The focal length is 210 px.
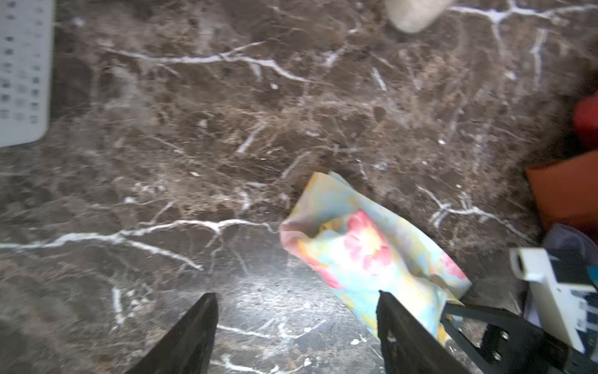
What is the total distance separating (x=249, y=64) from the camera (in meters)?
0.219

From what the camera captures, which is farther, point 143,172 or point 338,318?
point 338,318

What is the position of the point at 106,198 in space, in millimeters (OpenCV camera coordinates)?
(-194, 12, 213)

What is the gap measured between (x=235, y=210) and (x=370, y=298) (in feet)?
0.506

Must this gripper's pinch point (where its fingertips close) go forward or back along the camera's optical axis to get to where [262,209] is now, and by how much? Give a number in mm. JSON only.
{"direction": "forward", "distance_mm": 138}

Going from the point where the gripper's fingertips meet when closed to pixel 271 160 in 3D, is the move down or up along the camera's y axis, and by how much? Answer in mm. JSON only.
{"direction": "up", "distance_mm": 76}

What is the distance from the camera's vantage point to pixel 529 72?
10.19 inches

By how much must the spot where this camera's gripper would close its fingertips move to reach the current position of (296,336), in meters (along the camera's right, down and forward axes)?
(0.000, 0.118, 0.155)

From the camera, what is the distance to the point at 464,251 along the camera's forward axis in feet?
0.880

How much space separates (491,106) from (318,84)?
0.218m

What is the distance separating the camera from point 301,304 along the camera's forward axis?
24.8 centimetres

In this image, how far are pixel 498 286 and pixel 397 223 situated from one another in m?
0.180

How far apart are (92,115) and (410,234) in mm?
355

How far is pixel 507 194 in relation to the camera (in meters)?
0.269

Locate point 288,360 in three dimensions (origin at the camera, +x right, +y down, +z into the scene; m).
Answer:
(-0.009, 0.197, 0.252)

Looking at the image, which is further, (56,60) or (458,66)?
(458,66)

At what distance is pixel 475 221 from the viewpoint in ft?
0.875

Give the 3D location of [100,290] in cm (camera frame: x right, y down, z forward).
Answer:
(-20.6, 10.3, 22.0)

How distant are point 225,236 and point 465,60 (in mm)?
338

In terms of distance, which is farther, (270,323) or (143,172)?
(270,323)

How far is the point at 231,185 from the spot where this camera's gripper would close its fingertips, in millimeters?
158

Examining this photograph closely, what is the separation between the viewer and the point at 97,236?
0.706ft

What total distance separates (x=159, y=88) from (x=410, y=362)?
0.269 m

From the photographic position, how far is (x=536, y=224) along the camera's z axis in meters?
0.278

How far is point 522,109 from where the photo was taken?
262 mm
